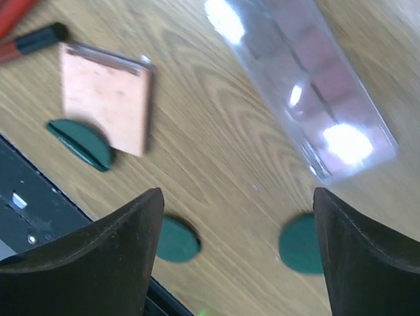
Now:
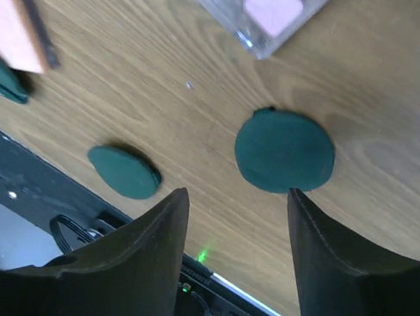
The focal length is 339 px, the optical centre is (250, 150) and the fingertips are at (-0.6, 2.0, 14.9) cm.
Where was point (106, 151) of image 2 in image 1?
[164, 220]
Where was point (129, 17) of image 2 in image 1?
[227, 136]
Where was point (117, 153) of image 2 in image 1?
[173, 224]
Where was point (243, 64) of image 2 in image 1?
[302, 183]
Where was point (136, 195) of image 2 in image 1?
[172, 259]
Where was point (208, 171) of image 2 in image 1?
[246, 249]
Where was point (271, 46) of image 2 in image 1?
[331, 180]
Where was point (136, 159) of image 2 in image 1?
[188, 231]
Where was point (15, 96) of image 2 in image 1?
[100, 165]
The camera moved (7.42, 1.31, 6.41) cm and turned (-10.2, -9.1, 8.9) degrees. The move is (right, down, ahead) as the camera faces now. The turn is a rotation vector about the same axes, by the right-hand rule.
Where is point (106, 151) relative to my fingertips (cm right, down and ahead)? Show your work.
In image 1: (164, 220)
Lens distortion: small
Without the rotation = (164, 220) rotated by (10.2, 9.1, -8.9) degrees = (227, 166)
Disparity in x = 227 - 106 = 121 px
Pixels from centre = 227 - 250 = -23 px
Depth = (focal length * move right - pixels from centre * move ahead) / disparity = (339 * 7.42 - (-23) * 6.41) / 121 = (2515.38 - (-147.43)) / 121 = 2662.81 / 121 = 22.0 cm
Right of the camera = (x - centre x) * depth / focal length = (106 - 250) * 22.0 / 339 = -9.3 cm
Down from the camera = (y - centre y) * depth / focal length = (151 - 150) * 22.0 / 339 = 0.1 cm
From the fingertips = (right, down, depth) - fingertips = (-9.3, 0.1, 22.0) - (-0.6, 2.0, 14.9) = (-8.7, -1.9, 7.1) cm
Is that point where the fingertips would close? no
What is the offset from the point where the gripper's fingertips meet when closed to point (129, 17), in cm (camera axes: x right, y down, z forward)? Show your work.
In image 1: (227, 136)
Lens distortion: small
Without the rotation = (227, 136) rotated by (10.2, 9.1, -8.9) degrees = (274, 74)
Disparity in x = 274 - 129 = 145 px
Pixels from centre = 274 - 250 = 24 px
Depth = (focal length * move right - pixels from centre * move ahead) / disparity = (339 * 7.42 - 24 * 6.41) / 145 = (2515.38 - 153.84) / 145 = 2361.54 / 145 = 16.3 cm
Right of the camera = (x - centre x) * depth / focal length = (129 - 250) * 16.3 / 339 = -5.8 cm
Down from the camera = (y - centre y) * depth / focal length = (17 - 150) * 16.3 / 339 = -6.4 cm
From the fingertips = (right, down, depth) - fingertips = (-5.8, -6.4, 16.3) - (-0.6, 2.0, 14.9) = (-5.2, -8.4, 1.4) cm
Is that point where the fingertips would close? no
